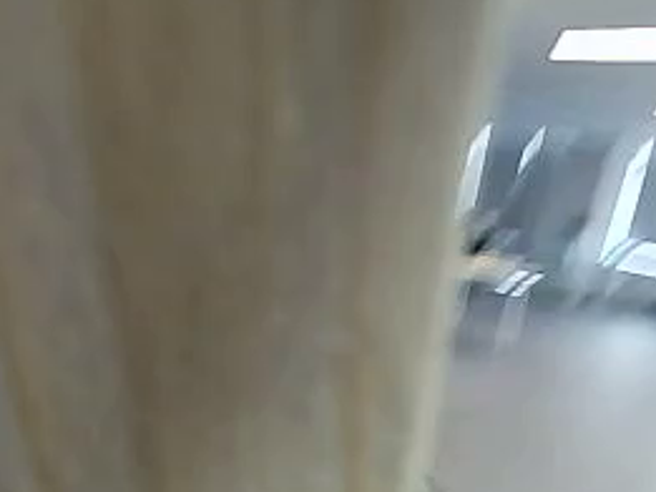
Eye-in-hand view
depth from camera for the point at (365,259)
[centimeters] Answer in a sentence.

From where the picture was taken, the point at (365,259) is about 5.2 centimeters away.

Using depth, how far is the point at (365,259) from the point at (260,51)? [centimeters] Answer in a sentence.

As the crow flies, the point at (365,259) to the point at (260,51) is 1.5 centimeters.

Can you tell how far the point at (368,161) is from the camera? [centimeters] Answer in a sentence.

The photo places the point at (368,161) at a depth of 5.1 centimeters.

